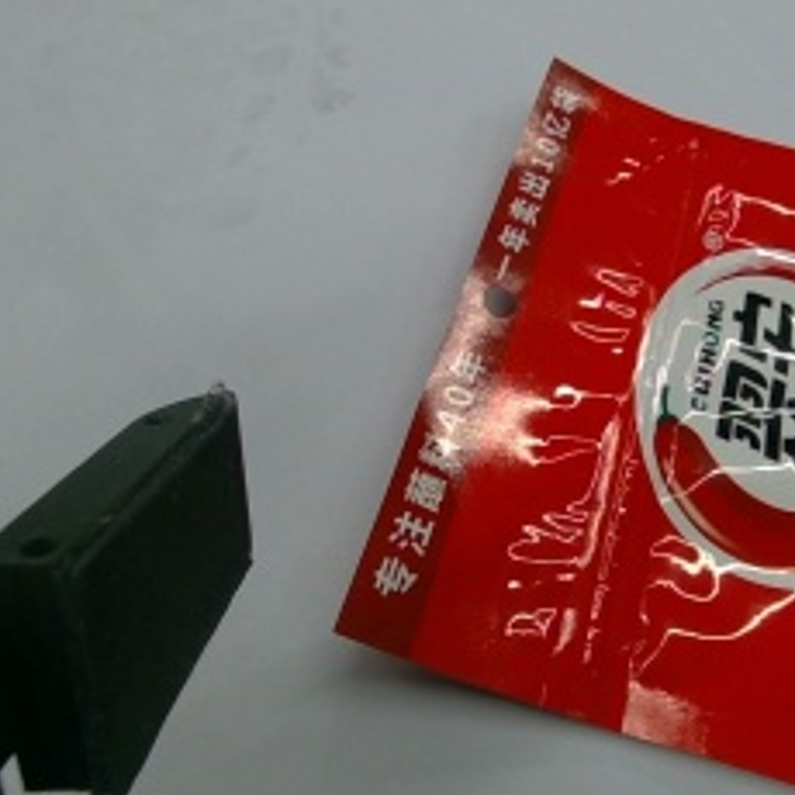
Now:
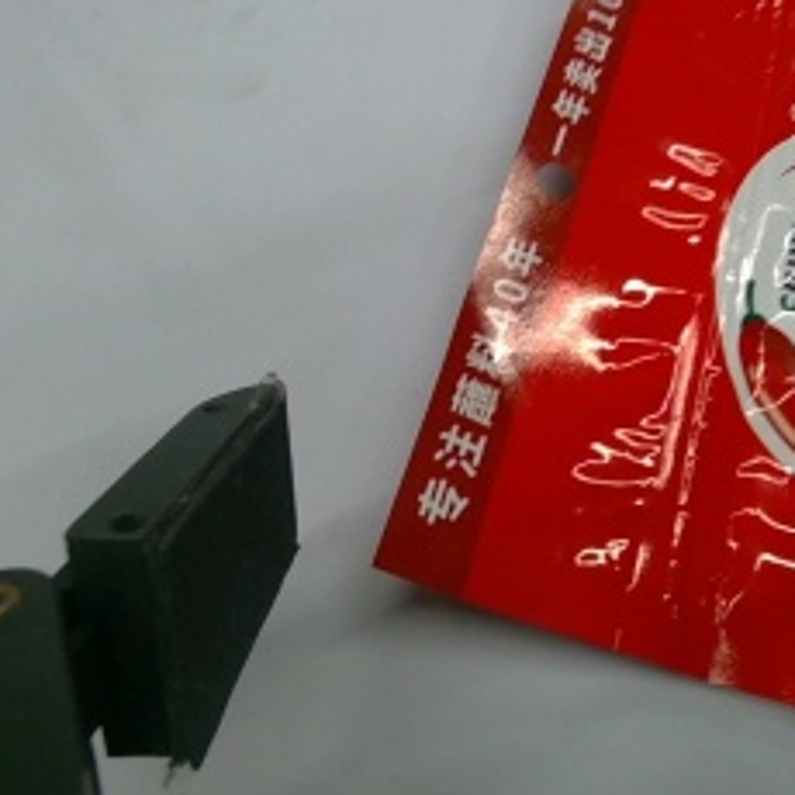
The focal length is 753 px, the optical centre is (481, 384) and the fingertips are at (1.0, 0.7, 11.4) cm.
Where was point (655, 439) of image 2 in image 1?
[579, 522]
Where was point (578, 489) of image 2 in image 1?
[512, 566]
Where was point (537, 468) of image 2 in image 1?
[477, 547]
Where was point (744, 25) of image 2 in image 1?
[664, 167]
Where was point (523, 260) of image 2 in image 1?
[470, 370]
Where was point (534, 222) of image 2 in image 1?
[479, 337]
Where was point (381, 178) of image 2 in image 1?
[352, 296]
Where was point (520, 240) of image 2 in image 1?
[467, 352]
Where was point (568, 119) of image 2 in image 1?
[511, 248]
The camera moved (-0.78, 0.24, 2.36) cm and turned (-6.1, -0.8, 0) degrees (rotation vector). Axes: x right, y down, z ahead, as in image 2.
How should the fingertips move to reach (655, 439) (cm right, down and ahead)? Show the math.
In image 1: (579, 522)
Lens distortion: small
With the camera's turn undone = (579, 522) rotated by (6.1, 0.8, 0) degrees = (588, 441)
Disparity in x = 588 − 655 = -67 px
Pixels from centre = 588 − 481 = 107 px
Depth = (focal length × move right − pixels from centre × move ahead) ÷ disparity = (753 × (-0.78) − 107 × 2.36) ÷ (-67) = (-587.34 − 252.52) ÷ (-67) = -839.86 ÷ (-67) = 12.5 cm
Right of the camera = (x − centre x) × depth ÷ focal length = (655 − 481) × 12.5 ÷ 753 = 2.9 cm
Down from the camera = (y − centre y) × depth ÷ focal length = (439 − 384) × 12.5 ÷ 753 = 0.9 cm
Offset = (right, down, depth) − fingertips = (2.9, 0.9, 12.5) − (1.0, 0.7, 11.4) = (1.9, 0.2, 1.1) cm
Between the fingers? maybe
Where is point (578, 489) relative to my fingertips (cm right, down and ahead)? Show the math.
In image 1: (512, 566)
Lens distortion: small
With the camera's turn undone = (512, 566) rotated by (6.1, 0.8, 0) degrees = (522, 483)
Disparity in x = 522 − 578 = -56 px
Pixels from centre = 522 − 481 = 41 px
Depth = (focal length × move right − pixels from centre × move ahead) ÷ disparity = (753 × (-0.78) − 41 × 2.36) ÷ (-56) = (-587.34 − 96.76) ÷ (-56) = -684.1 ÷ (-56) = 12.2 cm
Right of the camera = (x − centre x) × depth ÷ focal length = (578 − 481) × 12.2 ÷ 753 = 1.6 cm
Down from the camera = (y − centre y) × depth ÷ focal length = (489 − 384) × 12.2 ÷ 753 = 1.7 cm
Offset = (right, down, depth) − fingertips = (1.6, 1.7, 12.2) − (1.0, 0.7, 11.4) = (0.6, 1.0, 0.8) cm
Between the fingers? maybe
